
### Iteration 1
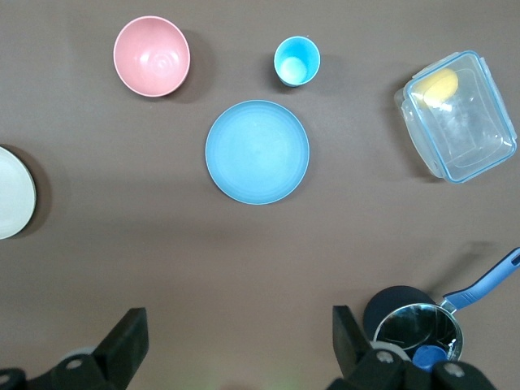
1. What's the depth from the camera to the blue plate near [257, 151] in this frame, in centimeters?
62.0 centimetres
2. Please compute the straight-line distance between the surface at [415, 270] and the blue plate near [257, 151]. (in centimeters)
41.0 centimetres

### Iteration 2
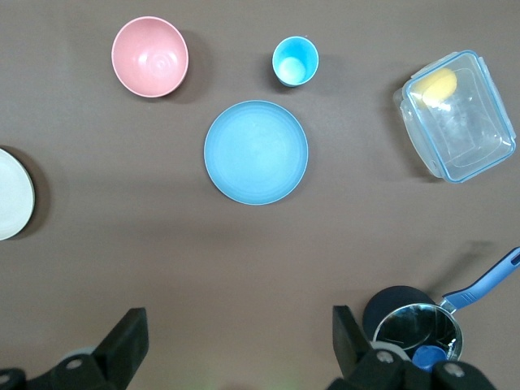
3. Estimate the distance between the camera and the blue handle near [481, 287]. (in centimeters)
55.7 centimetres
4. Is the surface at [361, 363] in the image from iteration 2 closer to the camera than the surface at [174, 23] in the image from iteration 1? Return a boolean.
true
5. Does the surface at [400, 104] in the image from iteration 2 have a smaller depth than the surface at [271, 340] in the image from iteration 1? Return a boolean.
true
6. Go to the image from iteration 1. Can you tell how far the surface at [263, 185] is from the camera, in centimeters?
62.7 centimetres
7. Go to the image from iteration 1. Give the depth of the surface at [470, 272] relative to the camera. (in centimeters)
64.9 centimetres
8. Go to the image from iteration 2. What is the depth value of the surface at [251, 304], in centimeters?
67.0 centimetres
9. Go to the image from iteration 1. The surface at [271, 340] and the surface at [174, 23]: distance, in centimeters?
67.5 centimetres
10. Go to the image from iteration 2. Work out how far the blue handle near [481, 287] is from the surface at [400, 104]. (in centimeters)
36.2 centimetres
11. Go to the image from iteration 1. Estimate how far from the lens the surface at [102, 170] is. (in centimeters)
63.5 centimetres
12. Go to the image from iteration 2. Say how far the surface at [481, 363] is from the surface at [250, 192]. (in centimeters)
62.5 centimetres
